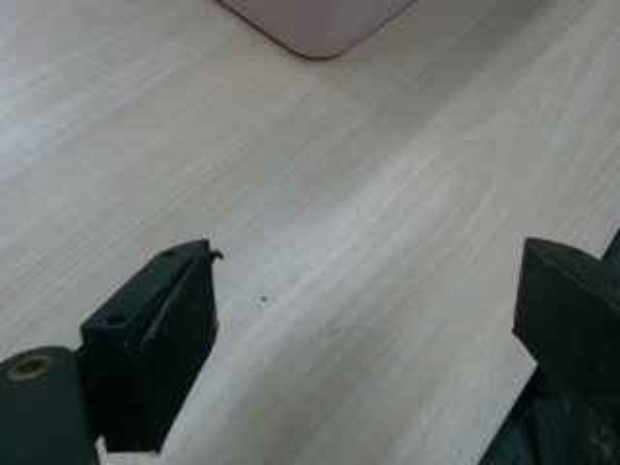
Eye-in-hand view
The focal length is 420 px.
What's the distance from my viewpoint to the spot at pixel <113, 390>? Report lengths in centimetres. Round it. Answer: It's 7 centimetres away.
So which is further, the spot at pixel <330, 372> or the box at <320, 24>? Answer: The box at <320, 24> is deeper.
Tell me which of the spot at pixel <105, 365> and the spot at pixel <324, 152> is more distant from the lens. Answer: That's the spot at pixel <324, 152>.
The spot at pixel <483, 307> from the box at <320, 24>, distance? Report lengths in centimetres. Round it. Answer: Close to 13 centimetres.
